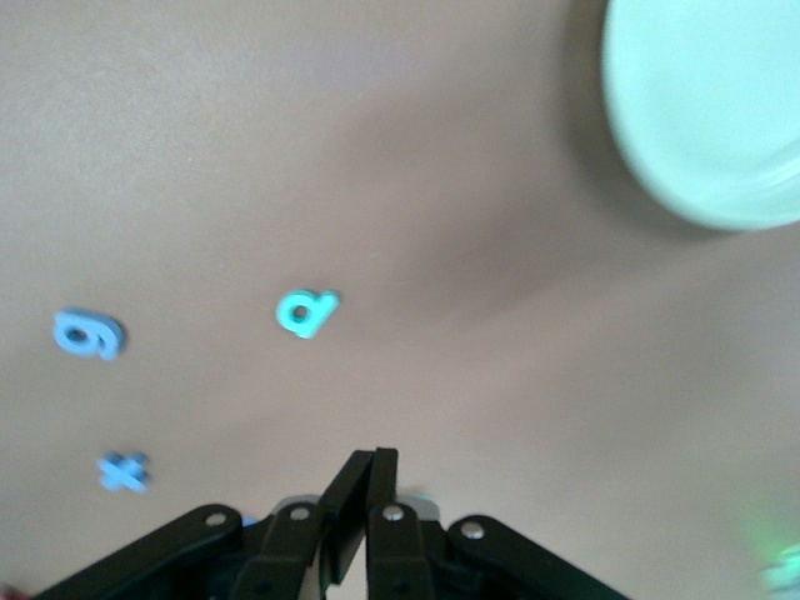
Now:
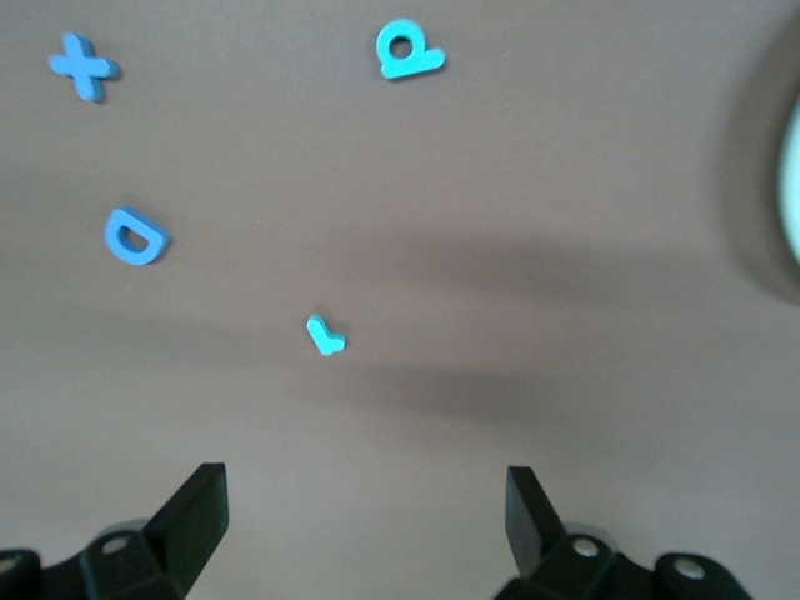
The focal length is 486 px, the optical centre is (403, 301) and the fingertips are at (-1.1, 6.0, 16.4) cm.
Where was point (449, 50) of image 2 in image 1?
[334, 286]
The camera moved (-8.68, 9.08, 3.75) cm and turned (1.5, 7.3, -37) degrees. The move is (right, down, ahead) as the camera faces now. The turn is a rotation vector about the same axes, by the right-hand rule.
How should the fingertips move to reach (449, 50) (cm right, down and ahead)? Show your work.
Same point in image 1: (334, 286)
Lens distortion: small
Corrected for the turn = (334, 286) rotated by (-1.5, -7.3, 37) degrees = (294, 239)
Disparity in y = 239 − 50 = 189 px
Pixels from centre = 239 − 301 = -62 px
Depth = (focal length × move down − pixels from centre × move ahead) ÷ disparity = (486 × 9.08 − (-62) × 3.75) ÷ 189 = (4412.88 − (-232.5)) ÷ 189 = 4645.38 ÷ 189 = 24.6 cm
Right of the camera ≈ 2.4 cm
Down from the camera ≈ -12.9 cm
Offset = (right, down, depth) − fingertips = (2.4, -12.9, 24.6) − (-1.1, 6.0, 16.4) = (3.5, -18.9, 8.2) cm
Is that point where the fingertips would close? no
